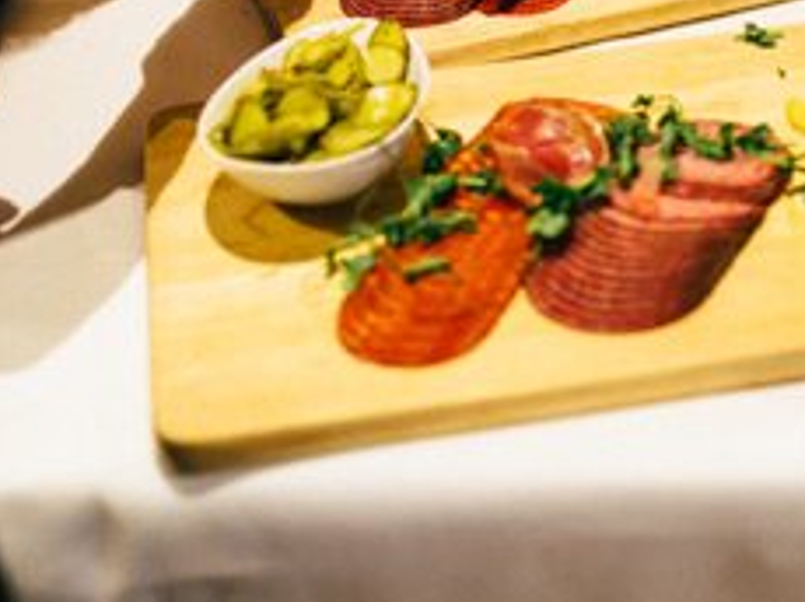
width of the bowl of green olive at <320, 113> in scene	11.0 cm.
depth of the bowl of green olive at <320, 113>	103.7 cm.
